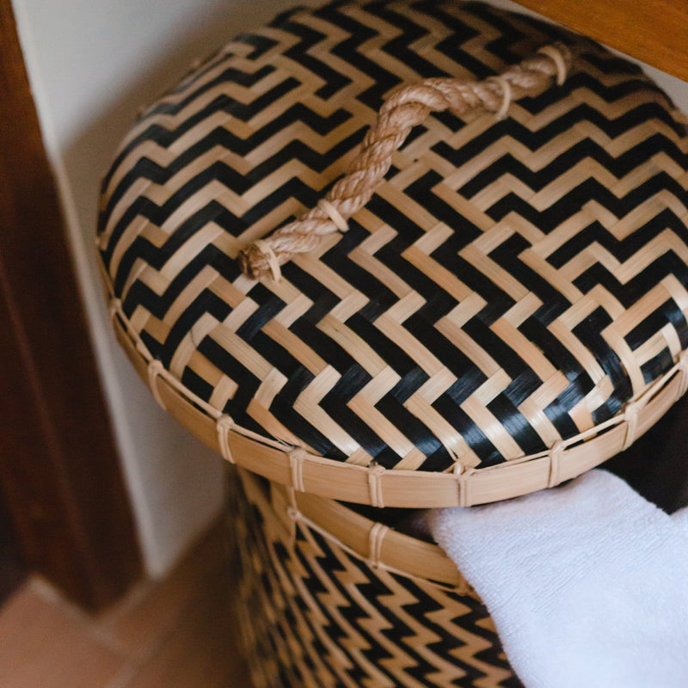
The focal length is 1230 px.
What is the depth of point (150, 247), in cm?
69.2
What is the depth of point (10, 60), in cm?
76.3
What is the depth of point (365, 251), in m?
0.671
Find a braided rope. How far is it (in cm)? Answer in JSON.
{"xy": [391, 138], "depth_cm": 66.5}
